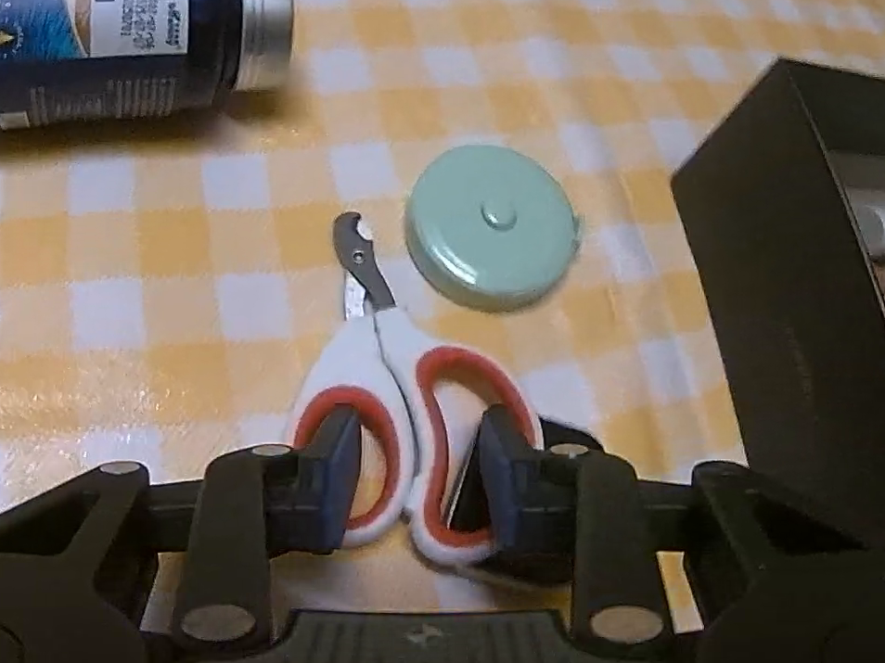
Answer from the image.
Query: To drag the clipper handles across to the green tape measure, does it go up or down in the image?
Result: up
Query: From this view, does the green tape measure appear narrower than 3 cm?
Result: nope
